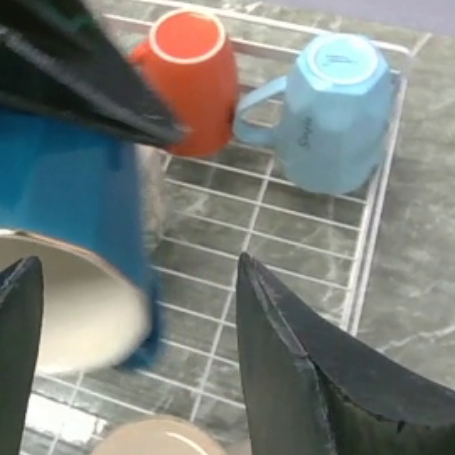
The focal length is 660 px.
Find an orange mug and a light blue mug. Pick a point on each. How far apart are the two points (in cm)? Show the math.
Orange mug: at (186, 58), depth ≈ 48.4 cm
Light blue mug: at (327, 139), depth ≈ 47.3 cm
Difference across the image ≈ 11.7 cm
Depth difference = 48.4 − 47.3 = 1.1 cm
Distance = √(difference across the image² + depth difference²) = √(11.7² + 1.1²) = 11.8 cm
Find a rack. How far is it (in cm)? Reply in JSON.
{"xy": [231, 204], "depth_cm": 58.6}
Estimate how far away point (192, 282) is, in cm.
55.1
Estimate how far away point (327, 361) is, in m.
0.088
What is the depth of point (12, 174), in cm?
19.2
